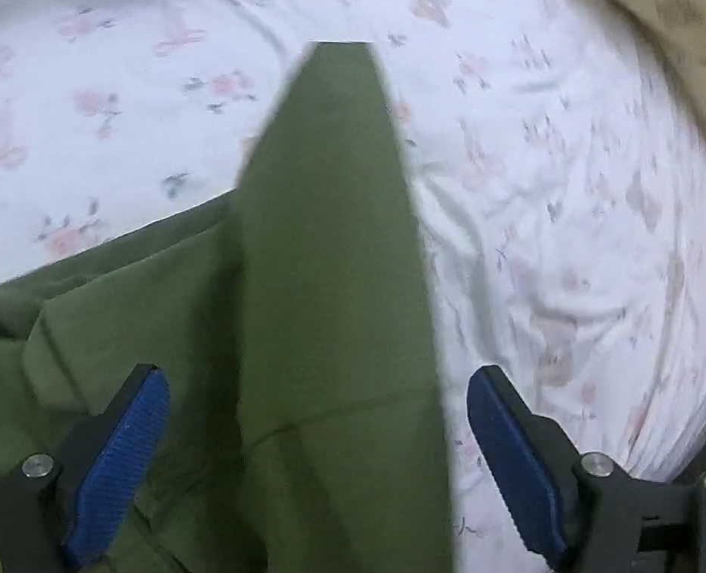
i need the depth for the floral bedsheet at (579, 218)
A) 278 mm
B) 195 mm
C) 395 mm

C

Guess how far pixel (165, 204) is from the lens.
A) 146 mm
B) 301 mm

B

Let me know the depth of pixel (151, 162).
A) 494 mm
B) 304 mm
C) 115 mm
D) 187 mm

B

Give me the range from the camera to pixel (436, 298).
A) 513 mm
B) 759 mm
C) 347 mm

C

